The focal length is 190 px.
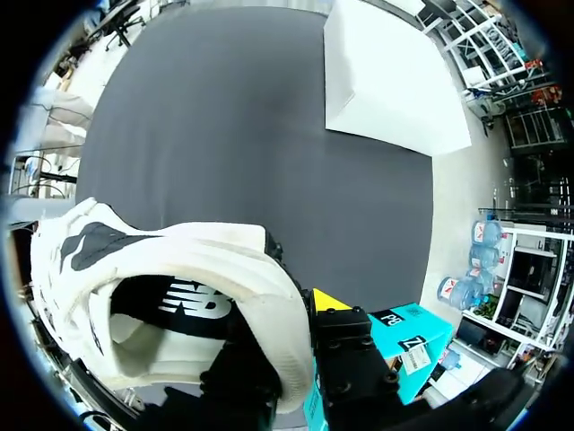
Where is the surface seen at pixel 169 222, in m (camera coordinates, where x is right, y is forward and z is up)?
(-0.245, 0.292, -0.002)

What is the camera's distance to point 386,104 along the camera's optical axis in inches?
8.30

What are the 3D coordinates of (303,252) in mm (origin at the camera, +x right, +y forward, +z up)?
(5, 344, -58)

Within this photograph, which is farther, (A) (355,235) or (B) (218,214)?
(A) (355,235)

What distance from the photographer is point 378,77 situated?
0.20 metres

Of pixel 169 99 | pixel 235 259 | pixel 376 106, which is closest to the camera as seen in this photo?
pixel 235 259

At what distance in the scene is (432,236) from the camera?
1356mm

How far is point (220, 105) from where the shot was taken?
0.30m

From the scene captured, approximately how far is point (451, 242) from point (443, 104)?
176.6 centimetres

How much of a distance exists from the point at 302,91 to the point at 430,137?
27.5 cm

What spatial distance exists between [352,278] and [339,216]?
133 millimetres

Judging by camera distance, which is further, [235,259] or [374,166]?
[374,166]

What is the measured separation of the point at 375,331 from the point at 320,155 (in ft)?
1.18

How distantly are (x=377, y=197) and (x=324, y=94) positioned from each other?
24.6 centimetres

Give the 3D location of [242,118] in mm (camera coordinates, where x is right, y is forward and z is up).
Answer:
(-110, 307, 194)

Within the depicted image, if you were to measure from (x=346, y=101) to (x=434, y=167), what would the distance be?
160.9cm

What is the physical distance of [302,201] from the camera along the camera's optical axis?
1.109ft

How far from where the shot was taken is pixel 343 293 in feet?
1.20

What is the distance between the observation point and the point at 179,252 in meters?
0.07

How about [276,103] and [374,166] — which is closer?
[276,103]

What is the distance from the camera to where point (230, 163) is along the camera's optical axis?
30.9 centimetres

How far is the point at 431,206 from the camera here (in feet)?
1.32

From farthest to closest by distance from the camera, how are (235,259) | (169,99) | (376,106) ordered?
(169,99), (376,106), (235,259)
